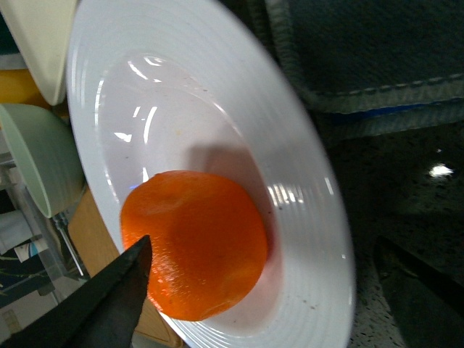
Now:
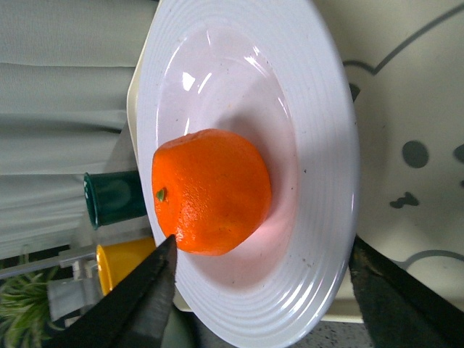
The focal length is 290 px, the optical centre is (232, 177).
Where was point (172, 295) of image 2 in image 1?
on the gripper
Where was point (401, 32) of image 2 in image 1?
out of view
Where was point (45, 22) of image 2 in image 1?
out of view
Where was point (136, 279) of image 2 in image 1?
on the gripper
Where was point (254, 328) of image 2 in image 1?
out of view
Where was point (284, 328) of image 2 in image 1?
out of view
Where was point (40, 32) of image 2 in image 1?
out of view
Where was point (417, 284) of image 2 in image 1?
on the gripper
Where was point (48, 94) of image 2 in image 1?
out of view
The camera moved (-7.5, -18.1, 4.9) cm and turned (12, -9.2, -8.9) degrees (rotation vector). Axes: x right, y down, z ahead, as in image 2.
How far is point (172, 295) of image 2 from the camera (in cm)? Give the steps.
Same point in image 1: it moves with the camera, so can't triangulate
Depth by eye ≈ 9.3 cm
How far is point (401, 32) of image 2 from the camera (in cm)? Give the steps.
Same point in image 1: out of view, so can't triangulate
Depth by eye ≈ 10.4 cm
